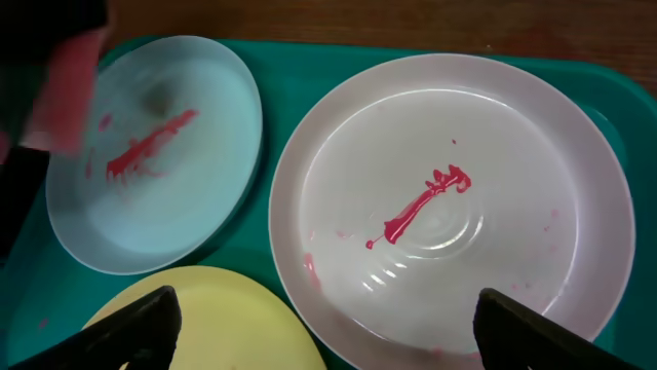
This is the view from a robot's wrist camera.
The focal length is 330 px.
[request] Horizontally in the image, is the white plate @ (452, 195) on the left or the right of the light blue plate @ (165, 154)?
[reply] right
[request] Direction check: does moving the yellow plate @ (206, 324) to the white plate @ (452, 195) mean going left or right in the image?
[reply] right
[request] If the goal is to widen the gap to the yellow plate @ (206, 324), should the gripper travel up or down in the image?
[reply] up
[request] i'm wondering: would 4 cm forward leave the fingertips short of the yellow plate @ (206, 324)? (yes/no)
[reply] yes
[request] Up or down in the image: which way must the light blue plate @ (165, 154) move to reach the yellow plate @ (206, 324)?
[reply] down
